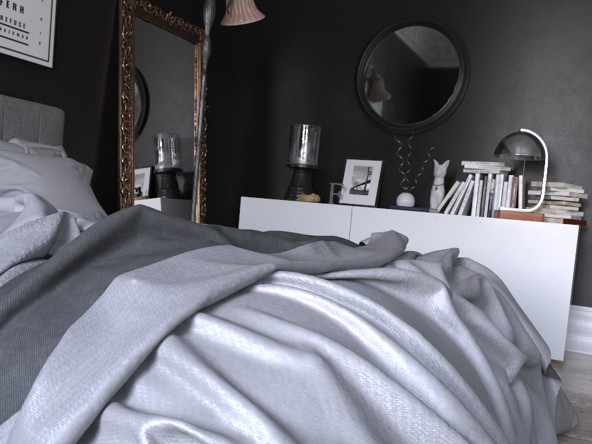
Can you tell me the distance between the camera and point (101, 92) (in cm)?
408

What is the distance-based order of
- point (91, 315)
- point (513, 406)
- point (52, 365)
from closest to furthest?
point (52, 365)
point (91, 315)
point (513, 406)

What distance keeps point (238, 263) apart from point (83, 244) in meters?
0.34

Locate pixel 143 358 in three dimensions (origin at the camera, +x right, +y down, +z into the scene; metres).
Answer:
(-0.25, 0.23, 1.01)

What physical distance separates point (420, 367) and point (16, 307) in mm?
794

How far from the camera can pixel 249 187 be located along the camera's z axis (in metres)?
5.49

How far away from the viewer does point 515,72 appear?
451 cm

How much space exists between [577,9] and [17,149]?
12.4 ft

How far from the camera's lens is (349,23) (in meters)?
5.09

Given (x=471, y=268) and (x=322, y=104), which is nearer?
(x=471, y=268)

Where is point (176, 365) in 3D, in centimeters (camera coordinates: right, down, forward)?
(-20, 24, 100)

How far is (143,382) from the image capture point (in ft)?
3.29

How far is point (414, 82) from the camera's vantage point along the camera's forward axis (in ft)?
15.8

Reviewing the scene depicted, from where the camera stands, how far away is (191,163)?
4838 millimetres

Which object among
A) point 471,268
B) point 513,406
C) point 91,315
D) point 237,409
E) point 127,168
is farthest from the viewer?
point 127,168

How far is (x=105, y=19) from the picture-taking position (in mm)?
4059

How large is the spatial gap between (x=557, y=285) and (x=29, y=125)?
10.6ft

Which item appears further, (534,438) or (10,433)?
(534,438)

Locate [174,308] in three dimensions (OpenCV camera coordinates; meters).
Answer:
(-0.22, 0.16, 1.10)

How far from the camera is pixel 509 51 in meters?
4.53

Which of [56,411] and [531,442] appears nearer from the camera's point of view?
[56,411]

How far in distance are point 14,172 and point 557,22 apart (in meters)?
3.72

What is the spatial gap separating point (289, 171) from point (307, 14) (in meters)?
1.33
